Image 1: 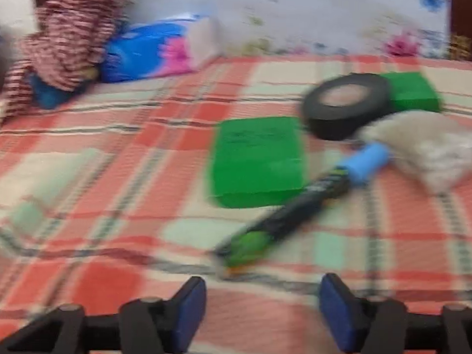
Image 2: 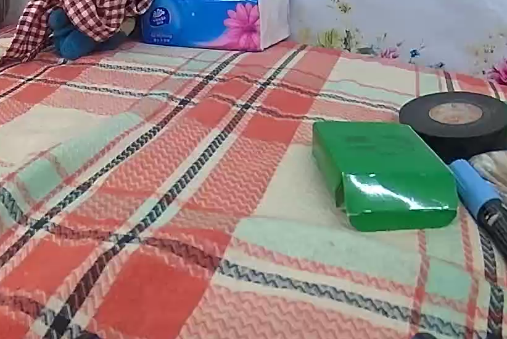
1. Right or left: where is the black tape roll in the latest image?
right
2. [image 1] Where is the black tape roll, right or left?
right
